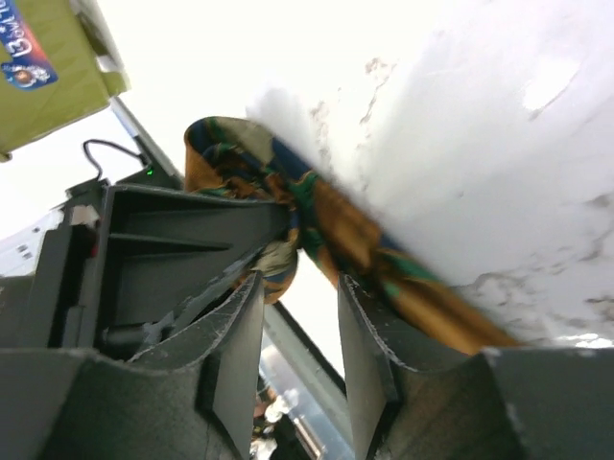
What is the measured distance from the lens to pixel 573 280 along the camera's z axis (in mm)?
82

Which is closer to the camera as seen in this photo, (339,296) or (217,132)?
(339,296)

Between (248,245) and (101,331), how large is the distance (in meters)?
0.065

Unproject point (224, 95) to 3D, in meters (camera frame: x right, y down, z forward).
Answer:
(-0.043, -0.073, 0.201)

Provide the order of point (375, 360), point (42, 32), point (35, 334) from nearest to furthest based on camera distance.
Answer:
point (375, 360) < point (35, 334) < point (42, 32)

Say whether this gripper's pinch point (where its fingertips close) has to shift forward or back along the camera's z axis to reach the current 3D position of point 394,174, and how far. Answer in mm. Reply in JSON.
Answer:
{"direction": "back", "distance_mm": 33}

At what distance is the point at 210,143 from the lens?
0.186 metres

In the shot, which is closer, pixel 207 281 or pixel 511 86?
pixel 511 86

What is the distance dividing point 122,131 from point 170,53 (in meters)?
0.560

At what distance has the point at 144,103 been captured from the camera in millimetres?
424

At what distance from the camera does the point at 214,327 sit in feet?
0.301

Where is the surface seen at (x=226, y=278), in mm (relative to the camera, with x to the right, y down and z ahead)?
(-33, 20, 156)

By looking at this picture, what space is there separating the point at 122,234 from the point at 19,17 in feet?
1.189

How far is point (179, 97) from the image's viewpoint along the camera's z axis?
0.281 meters

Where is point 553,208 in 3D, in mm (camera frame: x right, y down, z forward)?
(52, -5, 78)

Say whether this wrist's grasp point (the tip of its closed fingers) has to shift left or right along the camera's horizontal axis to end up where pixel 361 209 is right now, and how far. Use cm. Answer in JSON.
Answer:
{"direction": "right", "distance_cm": 2.3}

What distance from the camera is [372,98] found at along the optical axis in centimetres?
10.7

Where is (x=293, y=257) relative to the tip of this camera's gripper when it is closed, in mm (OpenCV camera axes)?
(-4, -8, 27)

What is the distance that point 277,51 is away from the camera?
136 mm

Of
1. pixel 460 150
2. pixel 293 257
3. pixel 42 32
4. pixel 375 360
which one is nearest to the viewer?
pixel 375 360

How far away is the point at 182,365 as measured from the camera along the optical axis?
6.5 cm

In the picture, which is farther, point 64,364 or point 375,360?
point 375,360

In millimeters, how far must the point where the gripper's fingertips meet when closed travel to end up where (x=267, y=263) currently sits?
26

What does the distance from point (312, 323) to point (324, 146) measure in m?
0.180

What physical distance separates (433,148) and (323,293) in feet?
0.487

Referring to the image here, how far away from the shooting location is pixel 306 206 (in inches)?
6.55

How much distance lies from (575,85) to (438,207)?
0.155 feet
